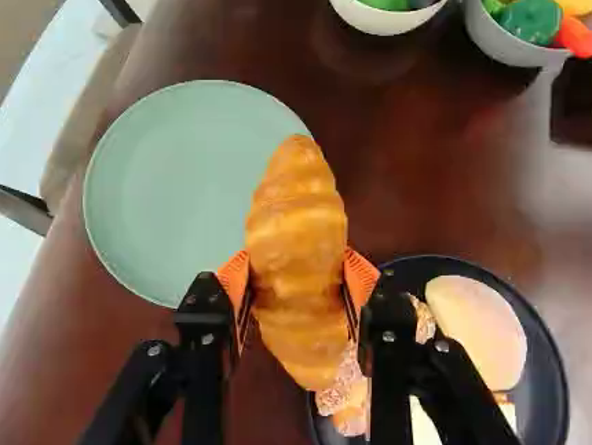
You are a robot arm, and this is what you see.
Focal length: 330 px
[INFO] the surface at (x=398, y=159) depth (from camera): 15.4 inches
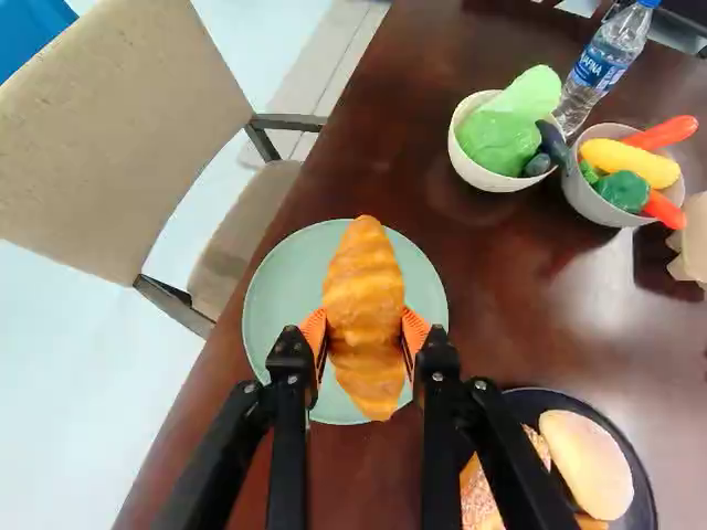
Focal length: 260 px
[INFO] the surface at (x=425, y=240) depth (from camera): 15.5 inches
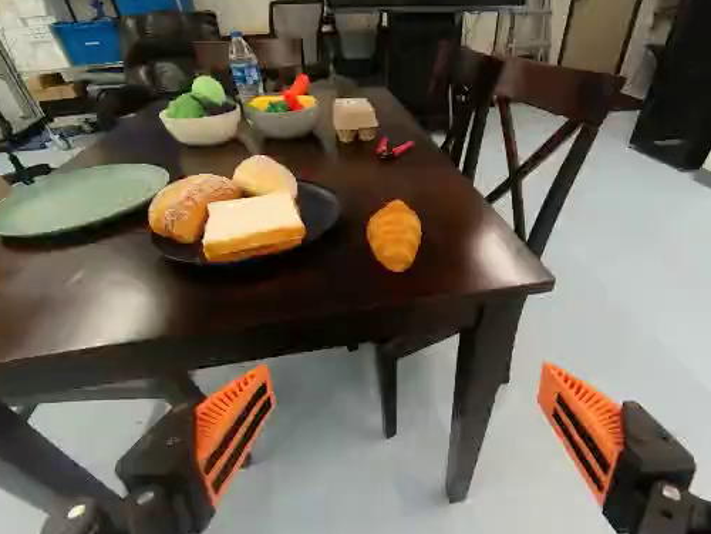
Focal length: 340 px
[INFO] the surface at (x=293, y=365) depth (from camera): 47.8 inches
